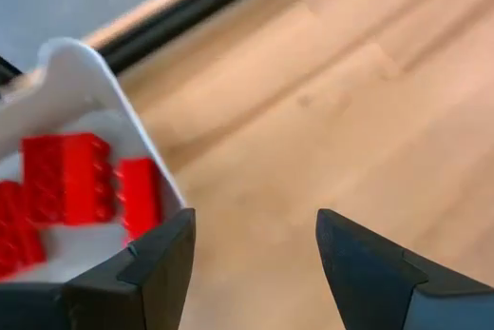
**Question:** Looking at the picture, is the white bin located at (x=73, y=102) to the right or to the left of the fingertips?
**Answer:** left

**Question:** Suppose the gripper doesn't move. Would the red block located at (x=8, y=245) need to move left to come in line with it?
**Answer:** no

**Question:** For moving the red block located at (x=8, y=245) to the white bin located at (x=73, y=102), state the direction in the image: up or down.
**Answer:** up

